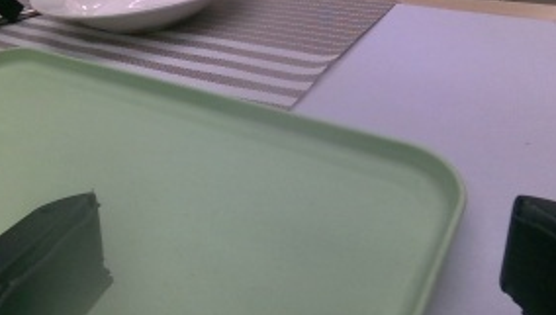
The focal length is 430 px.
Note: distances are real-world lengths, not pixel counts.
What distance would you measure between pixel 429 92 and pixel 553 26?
0.146m

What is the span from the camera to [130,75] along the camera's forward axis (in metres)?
0.295

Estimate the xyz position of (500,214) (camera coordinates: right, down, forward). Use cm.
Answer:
(10.0, 2.6, 19.5)

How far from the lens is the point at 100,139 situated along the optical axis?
0.823 feet

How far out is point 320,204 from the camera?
198 millimetres

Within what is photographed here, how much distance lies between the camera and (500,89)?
0.907 feet

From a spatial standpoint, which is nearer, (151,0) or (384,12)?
(384,12)

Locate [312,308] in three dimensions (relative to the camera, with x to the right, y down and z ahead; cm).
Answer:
(1.3, 5.7, 15.7)

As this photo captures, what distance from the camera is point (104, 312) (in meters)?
0.160

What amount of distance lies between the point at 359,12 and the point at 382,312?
0.982 feet

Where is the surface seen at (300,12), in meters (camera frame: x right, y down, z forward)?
(0.020, -0.132, 0.397)

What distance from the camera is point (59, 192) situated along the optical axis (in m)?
0.217

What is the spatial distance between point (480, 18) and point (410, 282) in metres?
0.283

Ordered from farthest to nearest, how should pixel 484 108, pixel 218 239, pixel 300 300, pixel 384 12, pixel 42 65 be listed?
pixel 384 12
pixel 42 65
pixel 484 108
pixel 218 239
pixel 300 300

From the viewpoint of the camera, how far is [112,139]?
25.0cm

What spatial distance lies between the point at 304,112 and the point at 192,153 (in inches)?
2.96

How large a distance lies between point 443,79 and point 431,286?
179 millimetres

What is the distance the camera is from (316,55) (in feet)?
1.066

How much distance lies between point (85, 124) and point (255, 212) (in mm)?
140

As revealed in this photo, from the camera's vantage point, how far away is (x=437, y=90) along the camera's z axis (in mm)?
278

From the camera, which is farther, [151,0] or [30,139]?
[151,0]

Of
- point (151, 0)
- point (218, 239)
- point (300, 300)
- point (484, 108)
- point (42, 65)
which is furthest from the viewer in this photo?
point (151, 0)
